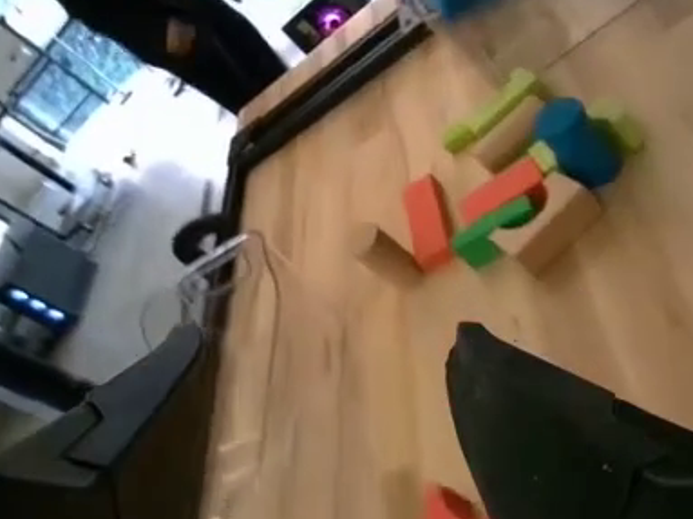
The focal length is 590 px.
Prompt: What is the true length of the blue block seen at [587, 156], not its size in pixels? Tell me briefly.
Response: Approximately 6.6 cm.

